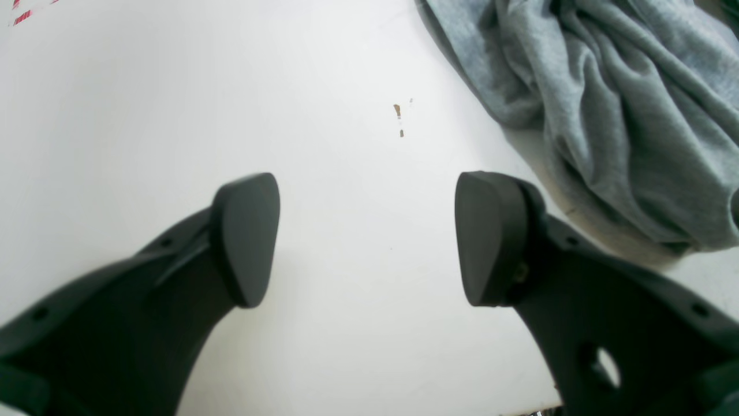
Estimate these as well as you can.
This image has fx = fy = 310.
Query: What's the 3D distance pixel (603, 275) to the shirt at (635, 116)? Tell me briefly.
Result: Close to 0.168 metres.
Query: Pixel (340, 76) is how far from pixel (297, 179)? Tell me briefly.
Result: Just about 0.080 metres.
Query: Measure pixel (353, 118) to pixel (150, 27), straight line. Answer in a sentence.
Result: I get 0.180 metres.
